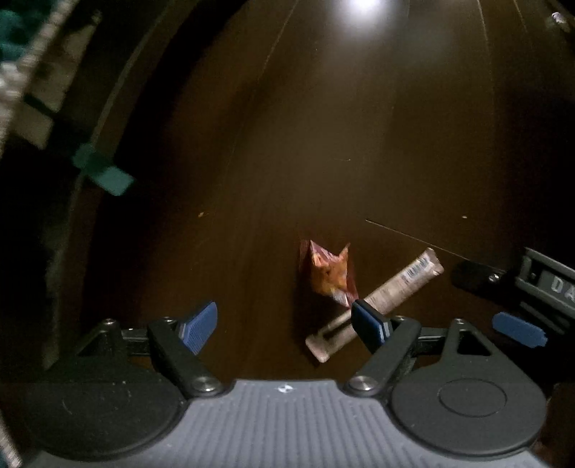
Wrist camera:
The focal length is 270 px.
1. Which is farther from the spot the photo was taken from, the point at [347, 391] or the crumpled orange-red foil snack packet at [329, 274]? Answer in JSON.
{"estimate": "crumpled orange-red foil snack packet at [329, 274]"}
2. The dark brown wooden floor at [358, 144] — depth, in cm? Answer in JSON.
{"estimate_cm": 23.0}
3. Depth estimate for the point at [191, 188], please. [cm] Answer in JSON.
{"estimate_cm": 22.0}
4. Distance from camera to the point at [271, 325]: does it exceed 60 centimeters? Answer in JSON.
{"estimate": false}
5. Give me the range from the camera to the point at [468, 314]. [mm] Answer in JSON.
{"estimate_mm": 234}
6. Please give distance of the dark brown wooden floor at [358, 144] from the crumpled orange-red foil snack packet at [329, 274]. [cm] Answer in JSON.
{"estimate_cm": 12.0}
